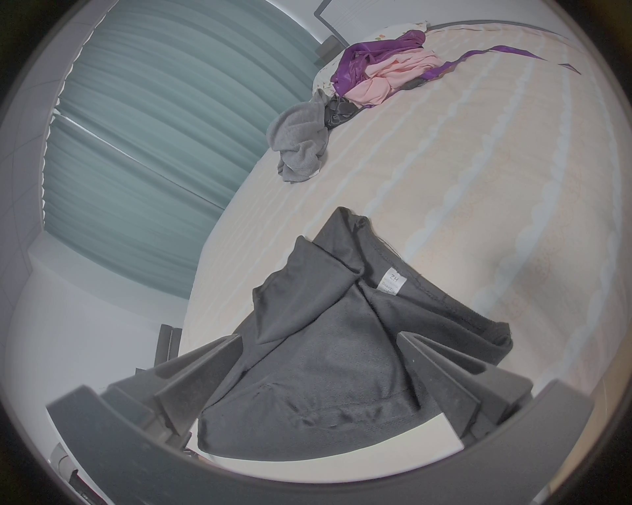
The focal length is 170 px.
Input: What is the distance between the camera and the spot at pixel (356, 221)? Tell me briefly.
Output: Somewhere near 7 in.
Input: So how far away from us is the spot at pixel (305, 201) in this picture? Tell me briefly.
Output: Close to 12 in.
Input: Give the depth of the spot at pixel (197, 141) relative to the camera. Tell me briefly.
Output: About 42 in.
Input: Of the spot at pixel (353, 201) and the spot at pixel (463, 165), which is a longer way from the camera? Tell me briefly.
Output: The more distant is the spot at pixel (353, 201).
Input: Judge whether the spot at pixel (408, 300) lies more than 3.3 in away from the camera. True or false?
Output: True.
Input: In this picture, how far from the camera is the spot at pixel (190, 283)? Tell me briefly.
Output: That's 77 in.
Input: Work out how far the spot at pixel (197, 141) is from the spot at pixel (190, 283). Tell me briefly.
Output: Looks like 69 in.
